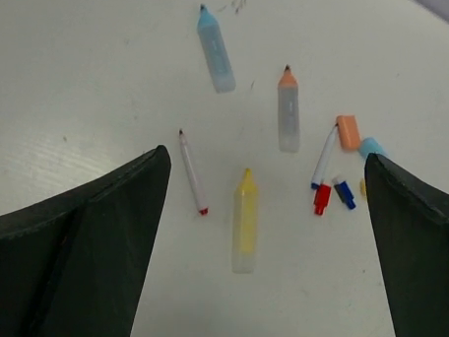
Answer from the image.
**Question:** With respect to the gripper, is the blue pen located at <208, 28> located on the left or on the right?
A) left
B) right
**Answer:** A) left

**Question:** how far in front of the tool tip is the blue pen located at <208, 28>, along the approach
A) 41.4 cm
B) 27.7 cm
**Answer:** B) 27.7 cm

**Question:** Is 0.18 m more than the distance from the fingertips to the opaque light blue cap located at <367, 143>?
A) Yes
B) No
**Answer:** B) No

